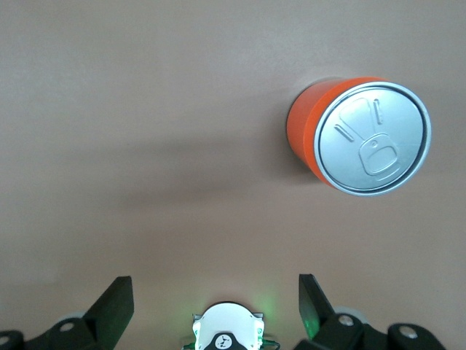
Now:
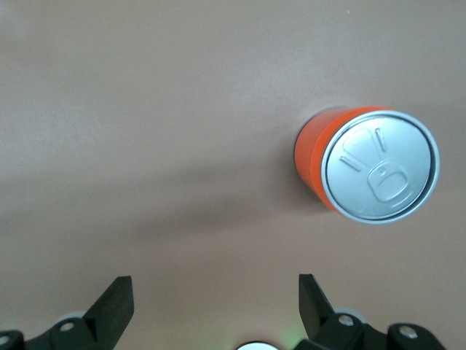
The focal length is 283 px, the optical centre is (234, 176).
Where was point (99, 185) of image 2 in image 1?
[82, 135]
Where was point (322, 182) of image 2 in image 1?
[314, 150]
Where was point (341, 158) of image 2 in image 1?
[336, 126]
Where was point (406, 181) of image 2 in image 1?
[396, 156]
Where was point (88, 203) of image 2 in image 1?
[69, 153]
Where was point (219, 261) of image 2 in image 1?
[201, 222]
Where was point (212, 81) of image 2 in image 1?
[210, 35]
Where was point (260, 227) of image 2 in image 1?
[245, 192]
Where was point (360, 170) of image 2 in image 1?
[353, 141]
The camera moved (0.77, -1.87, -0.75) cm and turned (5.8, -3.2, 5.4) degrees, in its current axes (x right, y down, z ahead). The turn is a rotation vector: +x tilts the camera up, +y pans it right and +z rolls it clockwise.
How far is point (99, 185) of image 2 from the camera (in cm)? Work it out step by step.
Match in image 1: (82, 135)
Lens distortion: small
With the camera's turn undone = (82, 135) rotated by (-5.8, 3.2, -5.4) degrees = (101, 178)
Disparity in y = 178 − 185 = -7 px, too small to triangulate
Estimated depth ≈ 65.0 cm
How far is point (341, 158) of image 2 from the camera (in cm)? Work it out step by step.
Match in image 1: (336, 126)
Lens distortion: small
With the camera's turn undone = (336, 126) rotated by (-5.8, 3.2, -5.4) degrees = (349, 144)
Disparity in y = 144 − 158 = -14 px
Pixels from centre = 144 − 176 = -32 px
Depth = (focal length × move down − pixels from centre × move ahead) / disparity = (283 × (-1.87) − (-32) × (-0.75)) / (-14) = (-529.21 − 24) / (-14) = -553.21 / (-14) = 39.5 cm
